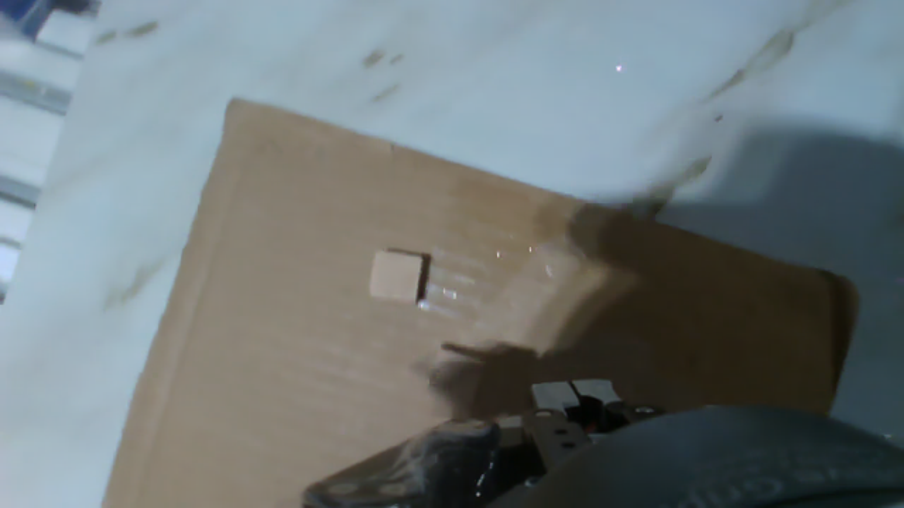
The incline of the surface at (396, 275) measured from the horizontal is 6 deg.
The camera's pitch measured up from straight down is 4 deg.
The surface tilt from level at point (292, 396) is 1 deg.
